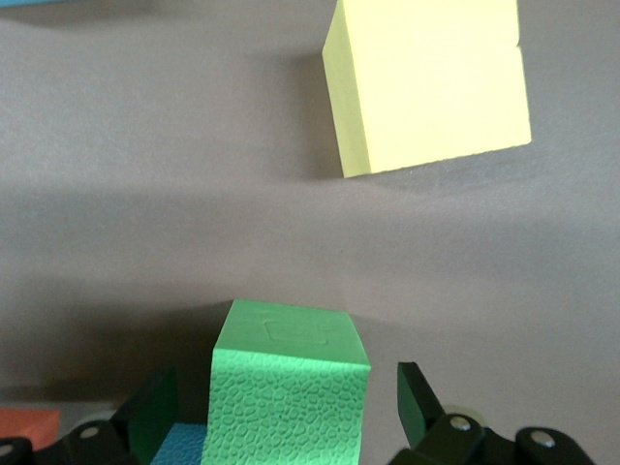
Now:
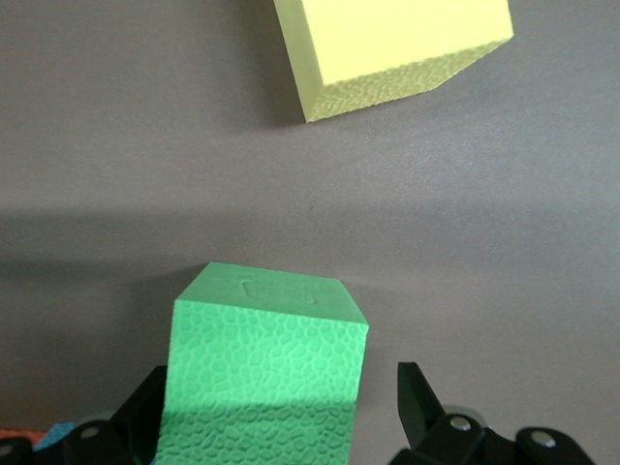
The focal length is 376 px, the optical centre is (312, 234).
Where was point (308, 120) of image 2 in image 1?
[346, 176]
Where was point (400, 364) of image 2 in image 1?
on the gripper
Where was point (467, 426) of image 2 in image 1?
on the gripper
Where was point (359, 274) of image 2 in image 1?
[378, 312]
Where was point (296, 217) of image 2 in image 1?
[328, 259]
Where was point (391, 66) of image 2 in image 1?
[428, 161]
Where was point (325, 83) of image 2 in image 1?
[372, 173]
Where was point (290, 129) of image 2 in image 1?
[329, 182]
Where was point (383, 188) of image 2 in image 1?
[405, 239]
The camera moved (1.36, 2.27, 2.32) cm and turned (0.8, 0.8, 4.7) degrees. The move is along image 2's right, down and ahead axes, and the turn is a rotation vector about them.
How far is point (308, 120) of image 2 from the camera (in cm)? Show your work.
Match in image 1: (346, 176)
Lens distortion: small
Without the rotation = (346, 176) rotated by (-0.8, -0.8, -4.7) degrees = (336, 179)
Disparity in y = 179 - 120 = 59 px
Pixels from centre = 179 - 234 = -55 px
Depth = (focal length · move down - pixels from centre · move ahead) / disparity = (376 · 2.27 - (-55) · 2.32) / 59 = (853.52 - (-127.6)) / 59 = 981.12 / 59 = 16.6 cm
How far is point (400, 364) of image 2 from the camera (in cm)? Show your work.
Match in image 1: it moves with the camera, so can't triangulate
Depth by eye ≈ 14.6 cm
